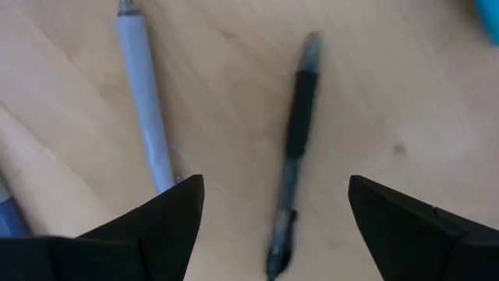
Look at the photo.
<question>Looking from the camera, where would a wedge on the black pen near <292, 168> stop it from drifting sideways into the grey pen near <144, 113>, left or right?
a) left
b) right</question>
<answer>a</answer>
<question>If the image were flipped top-to-bottom, would the grey pen near <144, 113> lie to the left or right of the black pen near <292, 168>?
a) right
b) left</question>
<answer>b</answer>
<question>If you slide a sheet of paper down over the printed photo from its top edge, which of the grey pen near <144, 113> or the black pen near <292, 168> gets hidden first?
a) the grey pen
b) the black pen</question>
<answer>a</answer>
